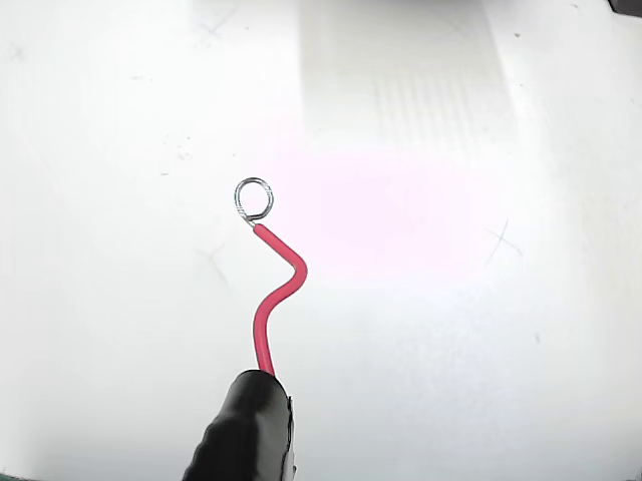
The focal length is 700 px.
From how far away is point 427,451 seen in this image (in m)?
0.222

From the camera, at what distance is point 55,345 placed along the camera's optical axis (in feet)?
0.776

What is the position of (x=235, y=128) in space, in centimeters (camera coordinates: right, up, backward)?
(-4.3, 4.7, -27.6)

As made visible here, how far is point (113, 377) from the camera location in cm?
23.2

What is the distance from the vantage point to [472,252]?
0.253 meters

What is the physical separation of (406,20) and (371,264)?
12.2 cm

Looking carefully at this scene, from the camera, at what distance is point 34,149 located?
27.3cm

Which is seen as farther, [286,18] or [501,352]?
[286,18]

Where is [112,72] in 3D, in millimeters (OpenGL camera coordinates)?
(-103, 78, -290)

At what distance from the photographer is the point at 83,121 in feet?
0.915

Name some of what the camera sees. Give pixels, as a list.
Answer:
- thick black sleeve (247,431)
- ring terminal (255,198)
- red wire (275,296)

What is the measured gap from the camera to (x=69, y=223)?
10.15 inches

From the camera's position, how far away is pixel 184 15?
1.000 feet

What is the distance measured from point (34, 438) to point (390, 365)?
134 millimetres

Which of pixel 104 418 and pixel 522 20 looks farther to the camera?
pixel 522 20

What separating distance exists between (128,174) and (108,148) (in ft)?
0.057

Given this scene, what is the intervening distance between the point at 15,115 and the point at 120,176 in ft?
0.234
